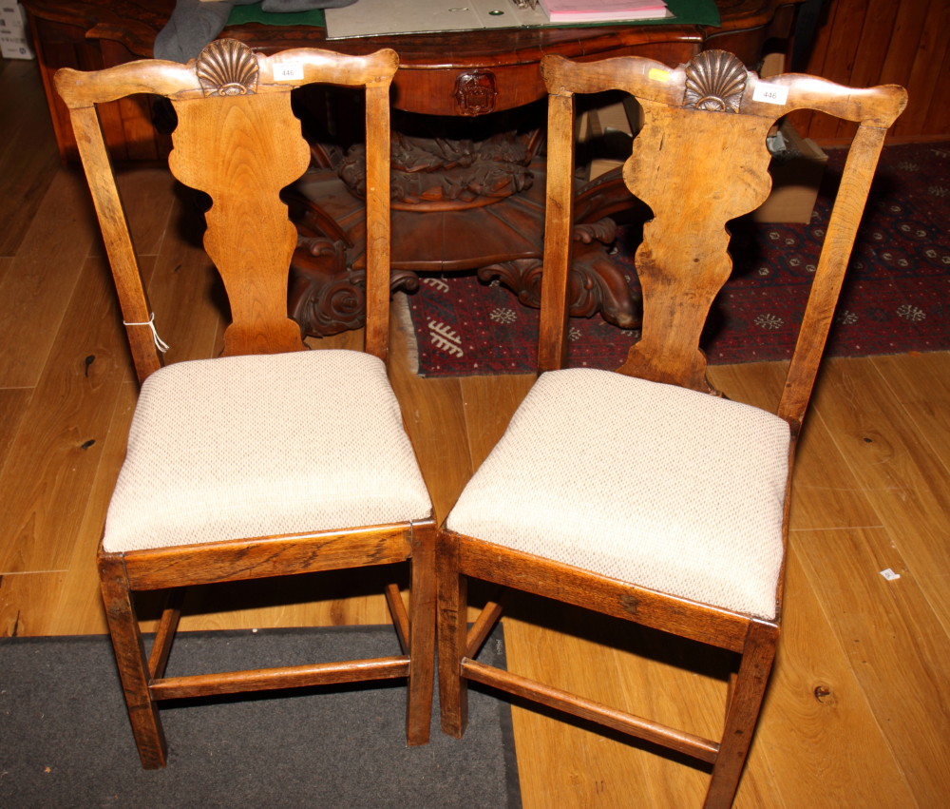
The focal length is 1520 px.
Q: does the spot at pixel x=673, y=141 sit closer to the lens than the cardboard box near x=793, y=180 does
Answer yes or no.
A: yes
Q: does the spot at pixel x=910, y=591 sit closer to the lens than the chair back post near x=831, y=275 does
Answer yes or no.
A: no
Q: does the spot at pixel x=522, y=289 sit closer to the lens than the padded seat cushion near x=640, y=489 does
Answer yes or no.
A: no
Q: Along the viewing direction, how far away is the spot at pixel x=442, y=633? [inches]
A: 92.6
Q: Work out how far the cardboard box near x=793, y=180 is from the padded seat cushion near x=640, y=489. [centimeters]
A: 186.4
